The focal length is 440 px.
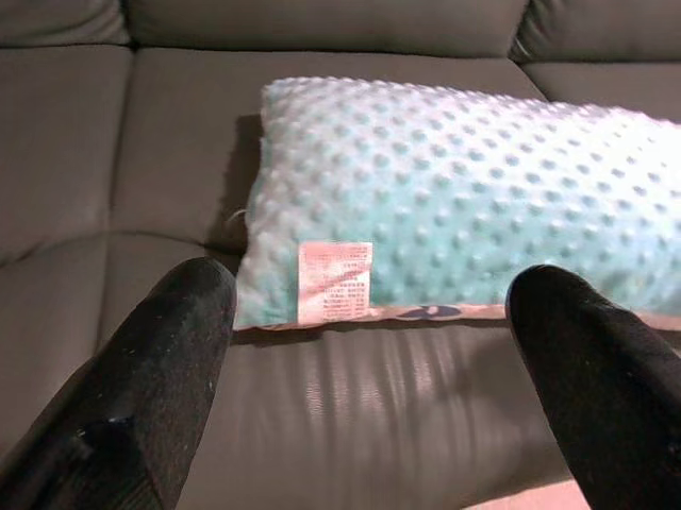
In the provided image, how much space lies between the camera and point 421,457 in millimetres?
341

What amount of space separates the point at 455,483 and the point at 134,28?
0.629 metres

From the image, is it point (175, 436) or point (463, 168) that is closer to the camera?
point (175, 436)

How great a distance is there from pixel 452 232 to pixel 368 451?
0.582ft

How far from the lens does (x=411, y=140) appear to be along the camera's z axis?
1.103 ft

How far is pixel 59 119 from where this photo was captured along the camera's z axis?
0.454 m

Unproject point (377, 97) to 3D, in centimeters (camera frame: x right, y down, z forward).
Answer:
(2.6, -13.7, 37.1)

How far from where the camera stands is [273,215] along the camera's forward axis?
12.20 inches

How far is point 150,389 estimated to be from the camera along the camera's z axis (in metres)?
0.061

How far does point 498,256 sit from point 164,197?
314 millimetres

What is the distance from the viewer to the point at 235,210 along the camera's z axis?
1.388 feet

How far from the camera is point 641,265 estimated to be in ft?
1.031

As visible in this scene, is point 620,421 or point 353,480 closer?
point 620,421

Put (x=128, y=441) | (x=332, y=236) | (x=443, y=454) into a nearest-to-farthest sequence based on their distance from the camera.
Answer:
1. (x=128, y=441)
2. (x=332, y=236)
3. (x=443, y=454)

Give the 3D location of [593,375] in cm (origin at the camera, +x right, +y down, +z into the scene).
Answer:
(4.1, 2.0, 7.2)

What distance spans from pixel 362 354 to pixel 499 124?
22.0cm

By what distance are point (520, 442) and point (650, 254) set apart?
0.180 metres

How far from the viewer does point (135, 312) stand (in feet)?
0.250

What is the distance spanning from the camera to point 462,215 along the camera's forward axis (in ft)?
1.008

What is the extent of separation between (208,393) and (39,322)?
12.68 inches

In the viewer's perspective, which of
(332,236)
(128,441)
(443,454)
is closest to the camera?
(128,441)

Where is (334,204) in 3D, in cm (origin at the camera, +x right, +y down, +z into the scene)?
(-0.8, -3.6, 30.1)

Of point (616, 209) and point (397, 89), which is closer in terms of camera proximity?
point (616, 209)
